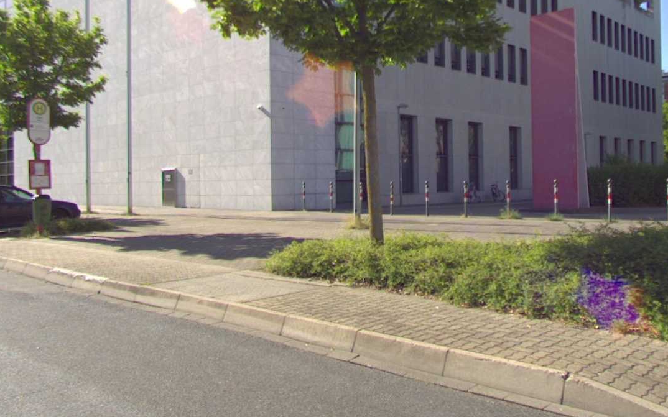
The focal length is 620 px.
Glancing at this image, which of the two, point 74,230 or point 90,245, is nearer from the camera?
point 90,245

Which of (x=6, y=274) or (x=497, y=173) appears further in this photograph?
(x=497, y=173)

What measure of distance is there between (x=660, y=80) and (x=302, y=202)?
46755 millimetres

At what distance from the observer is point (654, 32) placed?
55608 millimetres

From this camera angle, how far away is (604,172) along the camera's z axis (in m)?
27.3

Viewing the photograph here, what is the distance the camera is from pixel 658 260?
570cm

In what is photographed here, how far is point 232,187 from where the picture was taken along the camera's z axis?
85.2ft

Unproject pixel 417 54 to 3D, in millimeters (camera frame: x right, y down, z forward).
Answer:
(1118, -1993, 8110)

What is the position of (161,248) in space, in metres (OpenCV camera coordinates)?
(-3.59, 0.80, 13.50)

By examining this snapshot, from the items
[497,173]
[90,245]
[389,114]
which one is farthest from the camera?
[497,173]

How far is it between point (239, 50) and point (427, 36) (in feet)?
63.3

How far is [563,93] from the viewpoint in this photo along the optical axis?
70.1ft

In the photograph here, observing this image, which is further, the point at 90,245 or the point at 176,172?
the point at 176,172

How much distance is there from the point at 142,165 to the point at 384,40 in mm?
25400

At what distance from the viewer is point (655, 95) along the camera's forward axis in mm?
55579

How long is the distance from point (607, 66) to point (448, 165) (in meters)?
23.4

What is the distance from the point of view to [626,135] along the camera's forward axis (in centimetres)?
5023

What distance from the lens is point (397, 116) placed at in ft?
96.3

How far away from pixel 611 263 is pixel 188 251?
8.82 meters

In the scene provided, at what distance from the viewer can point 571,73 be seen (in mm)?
21126

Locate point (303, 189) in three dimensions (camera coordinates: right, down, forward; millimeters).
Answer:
(-1201, -778, 25236)

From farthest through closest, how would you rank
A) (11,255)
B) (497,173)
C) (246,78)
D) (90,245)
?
(497,173)
(246,78)
(90,245)
(11,255)

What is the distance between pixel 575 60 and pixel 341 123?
10031 mm
